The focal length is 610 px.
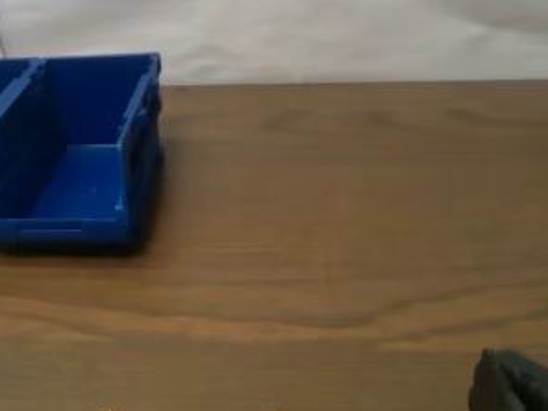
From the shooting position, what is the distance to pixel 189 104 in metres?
0.580

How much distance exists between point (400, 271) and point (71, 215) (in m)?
0.223

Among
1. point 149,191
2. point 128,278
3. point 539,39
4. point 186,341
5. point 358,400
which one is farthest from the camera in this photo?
point 539,39

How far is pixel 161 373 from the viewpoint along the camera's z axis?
0.310m

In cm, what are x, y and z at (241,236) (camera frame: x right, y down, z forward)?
(-2.3, 2.0, 40.6)

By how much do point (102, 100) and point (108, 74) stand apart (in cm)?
2.3

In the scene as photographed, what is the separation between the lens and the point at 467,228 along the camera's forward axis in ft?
1.377

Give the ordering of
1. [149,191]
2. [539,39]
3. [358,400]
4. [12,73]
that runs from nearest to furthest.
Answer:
[358,400], [149,191], [12,73], [539,39]

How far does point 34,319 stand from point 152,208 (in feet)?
0.408

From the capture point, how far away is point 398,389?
1.011 ft

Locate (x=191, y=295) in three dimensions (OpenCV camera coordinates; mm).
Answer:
(-50, 53, 359)

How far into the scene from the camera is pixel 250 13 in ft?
1.885

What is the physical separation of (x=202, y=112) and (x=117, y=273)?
9.21 inches

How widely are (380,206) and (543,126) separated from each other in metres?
0.199

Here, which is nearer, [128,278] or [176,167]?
[128,278]

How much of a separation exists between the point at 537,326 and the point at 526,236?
84 mm

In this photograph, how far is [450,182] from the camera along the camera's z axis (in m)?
0.466

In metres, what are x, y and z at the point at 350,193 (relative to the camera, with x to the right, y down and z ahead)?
(0.054, -0.009, 0.452)

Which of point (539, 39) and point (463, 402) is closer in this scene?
point (463, 402)

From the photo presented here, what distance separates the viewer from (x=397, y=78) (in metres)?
0.623

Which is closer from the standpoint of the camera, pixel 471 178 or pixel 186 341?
pixel 186 341

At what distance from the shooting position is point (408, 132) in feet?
1.749

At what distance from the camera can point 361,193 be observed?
1.482ft
